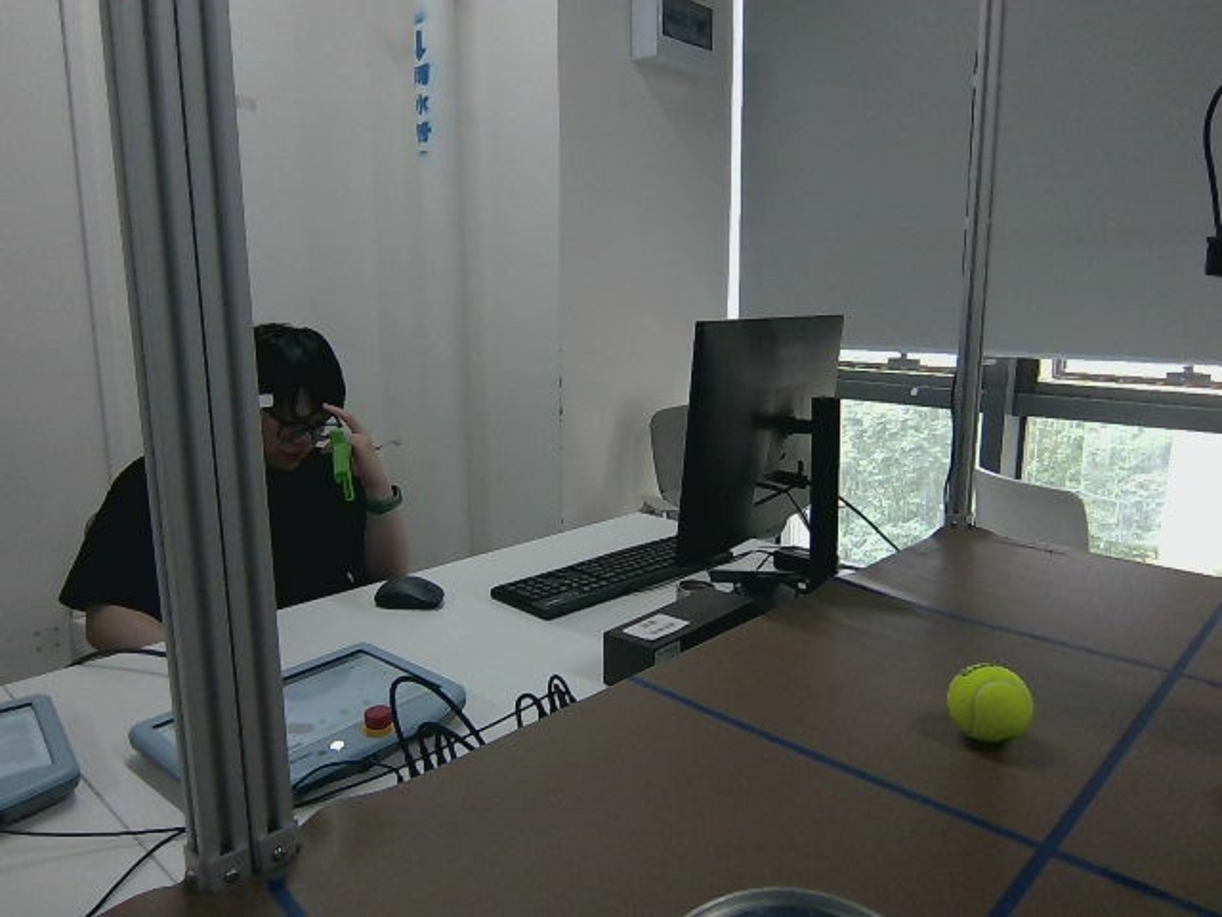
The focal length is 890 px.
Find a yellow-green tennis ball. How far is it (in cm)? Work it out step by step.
Pixel: (990, 705)
Opposite edges: (990, 663), (990, 742)
Size in the image = 742 − 663 = 79 px
Actual size ≈ 6.5 cm
Distance from the camera = focal length × actual size / size in the image = 890 × 6.5 / 79 = 73.2 cm
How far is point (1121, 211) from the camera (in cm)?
231.3
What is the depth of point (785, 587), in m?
1.328
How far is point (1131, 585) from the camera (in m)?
1.172
